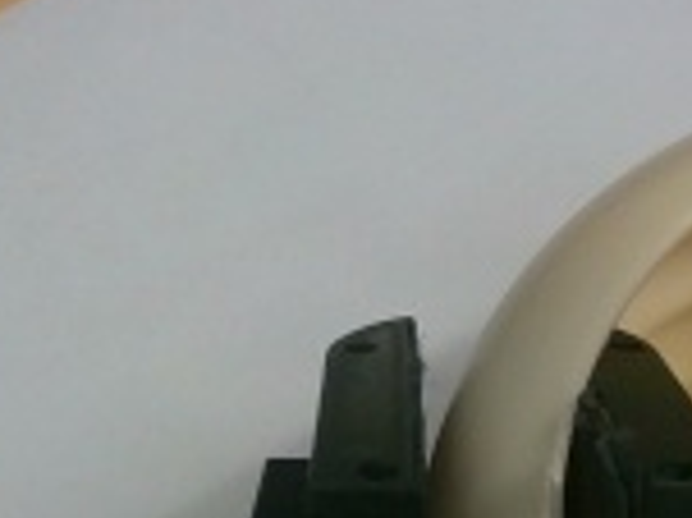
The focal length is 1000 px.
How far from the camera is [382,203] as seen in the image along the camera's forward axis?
222 mm

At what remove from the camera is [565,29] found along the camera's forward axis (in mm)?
238

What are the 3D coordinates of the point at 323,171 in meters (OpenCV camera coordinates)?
(-0.005, -0.019, 0.230)

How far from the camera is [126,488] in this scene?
19.8cm

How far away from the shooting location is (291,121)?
0.785 ft

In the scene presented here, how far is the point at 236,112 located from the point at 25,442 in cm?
9.1

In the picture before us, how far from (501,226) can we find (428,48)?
54mm

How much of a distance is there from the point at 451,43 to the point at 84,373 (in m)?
0.114

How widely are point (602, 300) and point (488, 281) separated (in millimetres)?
125

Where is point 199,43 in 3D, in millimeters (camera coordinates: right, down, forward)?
(-36, -53, 258)

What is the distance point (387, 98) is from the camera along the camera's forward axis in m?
0.238

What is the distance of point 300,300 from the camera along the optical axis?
8.38 inches

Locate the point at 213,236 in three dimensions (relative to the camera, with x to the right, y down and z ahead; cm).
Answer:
(-2.9, -0.5, 22.6)

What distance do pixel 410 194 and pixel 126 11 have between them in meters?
0.099

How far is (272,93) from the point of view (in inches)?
9.64

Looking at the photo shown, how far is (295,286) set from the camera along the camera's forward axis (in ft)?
0.706

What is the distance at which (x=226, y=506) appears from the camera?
0.191 m
